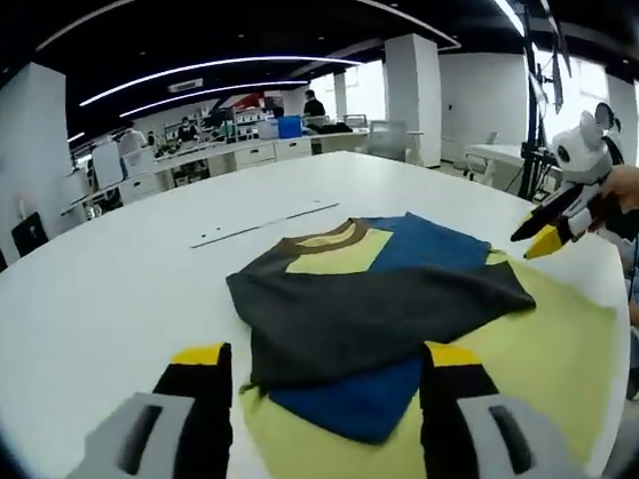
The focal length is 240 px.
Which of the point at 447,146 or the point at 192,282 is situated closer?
the point at 192,282

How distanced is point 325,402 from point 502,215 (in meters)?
0.469

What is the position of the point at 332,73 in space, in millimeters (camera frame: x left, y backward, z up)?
(-363, -5777, 4788)

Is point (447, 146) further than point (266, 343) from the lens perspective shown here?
Yes

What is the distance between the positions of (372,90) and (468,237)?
6.144 metres

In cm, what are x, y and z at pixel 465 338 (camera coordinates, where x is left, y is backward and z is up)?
(-12.7, -16.9, -8.6)

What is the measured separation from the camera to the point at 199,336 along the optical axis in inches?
7.74

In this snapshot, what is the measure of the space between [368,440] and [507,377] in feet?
0.398

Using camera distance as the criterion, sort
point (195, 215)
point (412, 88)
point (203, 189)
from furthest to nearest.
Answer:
point (412, 88) → point (203, 189) → point (195, 215)

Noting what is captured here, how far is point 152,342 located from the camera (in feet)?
0.607

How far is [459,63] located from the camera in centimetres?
332.2

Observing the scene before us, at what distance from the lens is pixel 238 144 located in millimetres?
2481

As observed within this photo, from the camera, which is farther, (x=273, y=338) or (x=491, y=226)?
(x=491, y=226)

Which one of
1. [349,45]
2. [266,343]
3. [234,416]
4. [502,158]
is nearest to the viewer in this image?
[234,416]

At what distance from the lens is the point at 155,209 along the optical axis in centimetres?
59.3

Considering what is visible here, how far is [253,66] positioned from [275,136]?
4264 mm

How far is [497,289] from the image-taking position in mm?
197

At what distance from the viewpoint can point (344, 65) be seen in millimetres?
5397

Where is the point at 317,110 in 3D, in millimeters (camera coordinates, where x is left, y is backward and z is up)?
(39, -4252, 2529)

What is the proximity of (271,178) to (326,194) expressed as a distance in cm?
26.2

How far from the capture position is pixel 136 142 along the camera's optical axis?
2945 mm

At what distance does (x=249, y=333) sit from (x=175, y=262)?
204 millimetres

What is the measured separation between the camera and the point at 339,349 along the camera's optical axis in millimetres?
174
